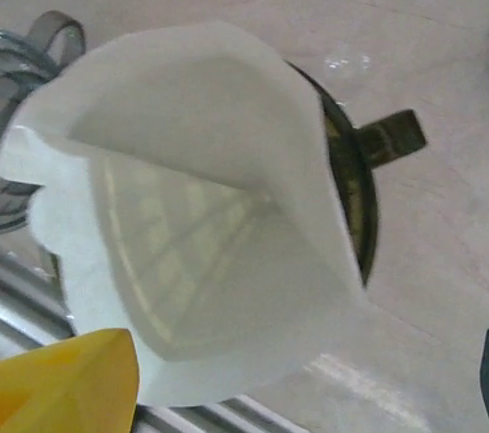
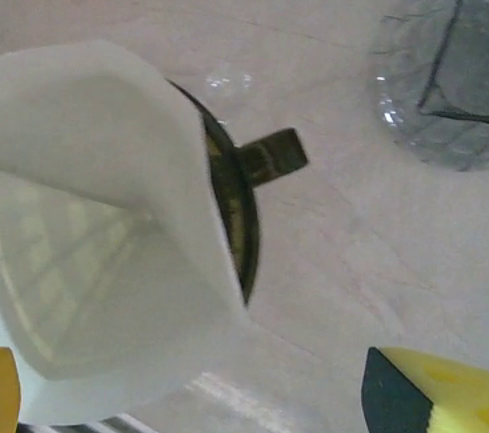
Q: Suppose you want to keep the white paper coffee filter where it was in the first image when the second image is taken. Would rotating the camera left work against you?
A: no
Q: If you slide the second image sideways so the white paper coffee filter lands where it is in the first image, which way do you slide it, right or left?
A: right
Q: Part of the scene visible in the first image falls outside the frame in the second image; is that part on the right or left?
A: left
